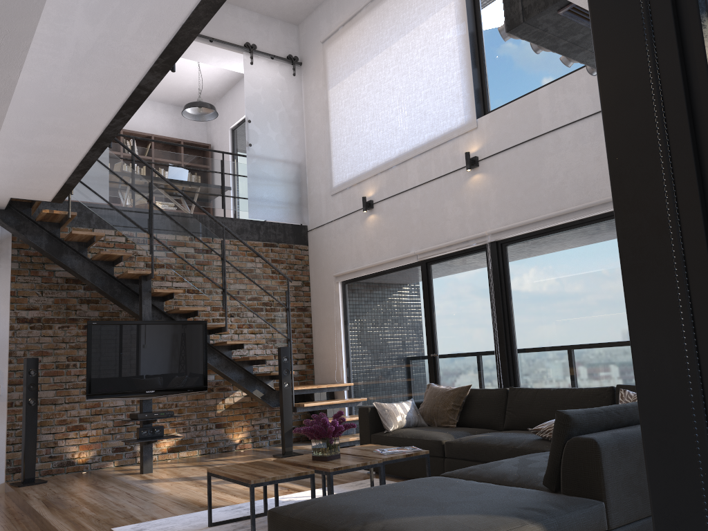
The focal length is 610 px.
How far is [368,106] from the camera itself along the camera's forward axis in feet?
24.9

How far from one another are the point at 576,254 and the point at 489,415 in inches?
61.2

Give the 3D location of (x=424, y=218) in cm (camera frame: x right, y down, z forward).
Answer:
(77, -62, 668)

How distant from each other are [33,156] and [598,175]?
4.46 meters

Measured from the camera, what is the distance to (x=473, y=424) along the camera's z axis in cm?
526

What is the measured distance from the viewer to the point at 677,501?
2.93 feet

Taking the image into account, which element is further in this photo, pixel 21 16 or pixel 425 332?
pixel 425 332

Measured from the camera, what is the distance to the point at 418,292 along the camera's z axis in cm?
681

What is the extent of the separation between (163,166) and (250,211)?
122 centimetres

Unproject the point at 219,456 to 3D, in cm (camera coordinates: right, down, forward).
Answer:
(-156, 210, 709)

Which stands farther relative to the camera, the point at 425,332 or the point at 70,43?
the point at 425,332

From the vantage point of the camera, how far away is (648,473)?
93cm

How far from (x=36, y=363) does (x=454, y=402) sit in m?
4.09

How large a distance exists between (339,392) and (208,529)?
4.19 meters

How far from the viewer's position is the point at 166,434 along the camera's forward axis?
279 inches

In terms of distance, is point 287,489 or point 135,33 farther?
point 287,489

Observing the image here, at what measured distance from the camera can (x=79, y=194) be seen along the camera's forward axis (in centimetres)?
601

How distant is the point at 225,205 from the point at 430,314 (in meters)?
3.17

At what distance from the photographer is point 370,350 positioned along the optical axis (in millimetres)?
7483

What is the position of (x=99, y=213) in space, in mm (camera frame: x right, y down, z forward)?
(-2530, -612, 6088)

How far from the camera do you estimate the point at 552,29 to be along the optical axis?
293 centimetres

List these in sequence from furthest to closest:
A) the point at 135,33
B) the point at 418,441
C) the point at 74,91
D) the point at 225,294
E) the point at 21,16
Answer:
1. the point at 225,294
2. the point at 418,441
3. the point at 74,91
4. the point at 135,33
5. the point at 21,16

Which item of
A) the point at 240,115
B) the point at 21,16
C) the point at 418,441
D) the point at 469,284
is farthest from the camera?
the point at 240,115
